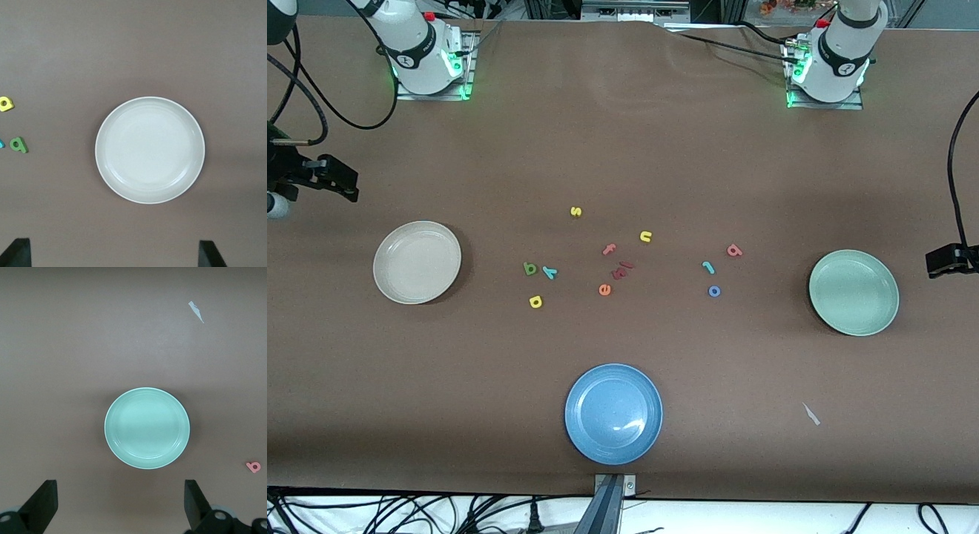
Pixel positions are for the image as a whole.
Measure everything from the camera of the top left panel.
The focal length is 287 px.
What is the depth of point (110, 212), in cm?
56.5
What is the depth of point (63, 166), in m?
0.551
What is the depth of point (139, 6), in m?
0.495
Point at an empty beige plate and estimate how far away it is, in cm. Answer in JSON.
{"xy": [151, 150], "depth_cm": 53.6}
